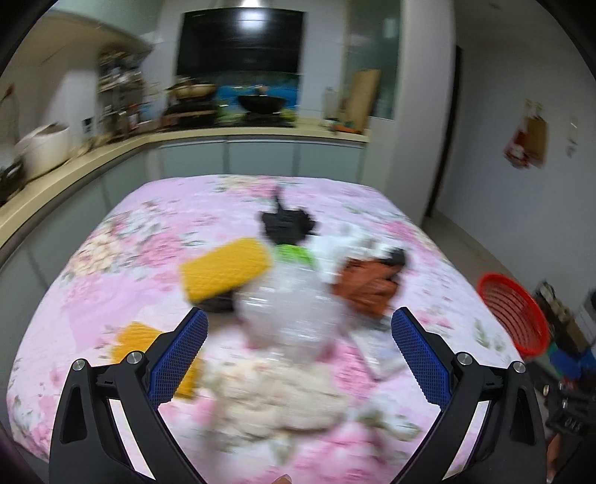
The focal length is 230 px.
Taking 60 mm as the threshold, is the beige crumpled wad at [275, 395] beyond it from the camera?
yes
I'd like the distance from the camera to the yellow sponge-like block at [223, 268]. [mm] Leave out the unit.
181
How far into the scene is the kitchen counter at [260, 131], counting from the camera, in mm? Leave out the unit.
1020
the spot at pixel [397, 234] further than 170 mm from cam
yes
